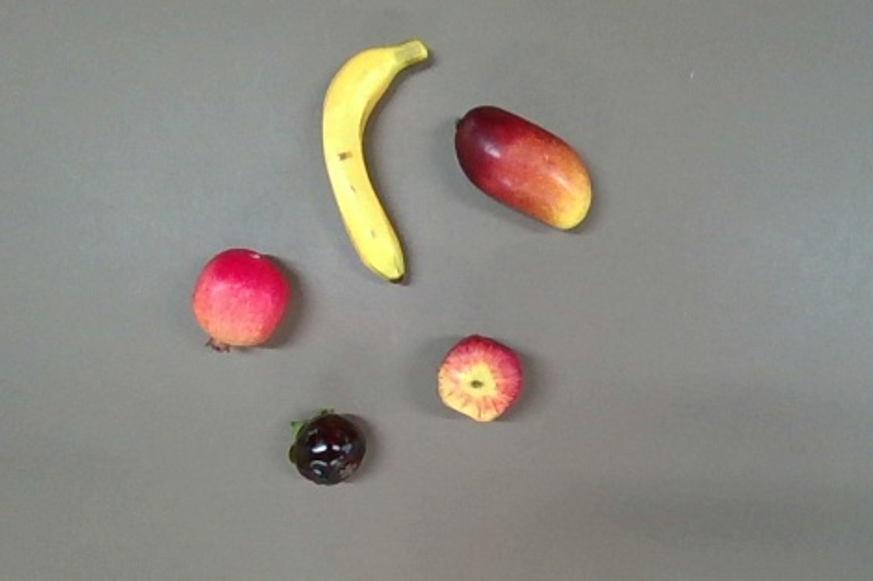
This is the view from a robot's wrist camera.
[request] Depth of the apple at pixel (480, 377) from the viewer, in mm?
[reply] about 563 mm
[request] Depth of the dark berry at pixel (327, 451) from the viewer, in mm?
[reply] about 595 mm
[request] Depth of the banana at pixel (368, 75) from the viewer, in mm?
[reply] about 566 mm
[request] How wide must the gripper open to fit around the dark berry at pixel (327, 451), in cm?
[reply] about 6.2 cm
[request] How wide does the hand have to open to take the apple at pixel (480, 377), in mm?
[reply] about 63 mm
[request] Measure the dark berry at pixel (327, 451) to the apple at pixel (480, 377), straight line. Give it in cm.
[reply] about 14.2 cm
